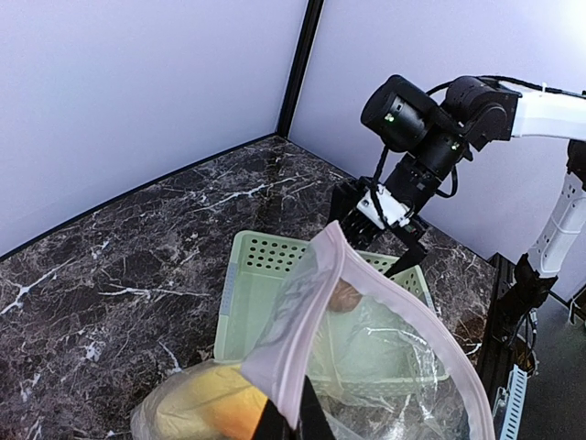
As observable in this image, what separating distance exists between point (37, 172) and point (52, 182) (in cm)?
3.8

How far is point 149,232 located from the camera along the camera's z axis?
1.676 feet

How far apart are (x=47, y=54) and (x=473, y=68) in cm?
82.3

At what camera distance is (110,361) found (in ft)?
1.08

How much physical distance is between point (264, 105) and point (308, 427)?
0.85 metres

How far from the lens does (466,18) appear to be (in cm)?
52.6

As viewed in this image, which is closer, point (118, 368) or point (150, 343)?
point (118, 368)

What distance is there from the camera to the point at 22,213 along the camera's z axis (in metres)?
0.40

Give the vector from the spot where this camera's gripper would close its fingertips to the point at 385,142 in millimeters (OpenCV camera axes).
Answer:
(107, -140, 231)

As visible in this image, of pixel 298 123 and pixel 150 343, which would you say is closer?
pixel 150 343

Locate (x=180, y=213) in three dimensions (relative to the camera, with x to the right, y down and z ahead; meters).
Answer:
(-0.195, -0.015, 0.565)

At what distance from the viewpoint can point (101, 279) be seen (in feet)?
1.36

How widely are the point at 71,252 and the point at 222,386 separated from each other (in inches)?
15.52

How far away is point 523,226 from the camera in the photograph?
642mm

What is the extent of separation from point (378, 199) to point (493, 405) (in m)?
0.41

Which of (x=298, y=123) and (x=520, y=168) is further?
(x=298, y=123)

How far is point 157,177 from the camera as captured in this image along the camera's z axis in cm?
64.9

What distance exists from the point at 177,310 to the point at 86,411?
7.55 inches

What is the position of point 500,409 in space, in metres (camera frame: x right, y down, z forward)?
(0.356, 0.310, 0.369)

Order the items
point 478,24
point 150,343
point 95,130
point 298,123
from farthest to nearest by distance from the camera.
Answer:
point 298,123
point 478,24
point 95,130
point 150,343

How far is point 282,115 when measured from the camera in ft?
3.01

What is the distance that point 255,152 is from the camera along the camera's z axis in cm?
79.3

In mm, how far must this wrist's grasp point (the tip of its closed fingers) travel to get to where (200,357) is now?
324

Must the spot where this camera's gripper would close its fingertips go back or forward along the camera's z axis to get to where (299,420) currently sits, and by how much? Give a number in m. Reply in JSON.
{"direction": "back", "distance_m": 0.023}

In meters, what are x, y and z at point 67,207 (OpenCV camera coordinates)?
(-0.403, -0.025, 0.484)

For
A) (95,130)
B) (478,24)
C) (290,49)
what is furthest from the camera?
(290,49)

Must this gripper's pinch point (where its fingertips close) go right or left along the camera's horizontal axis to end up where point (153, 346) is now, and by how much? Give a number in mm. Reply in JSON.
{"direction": "left", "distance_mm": 175}
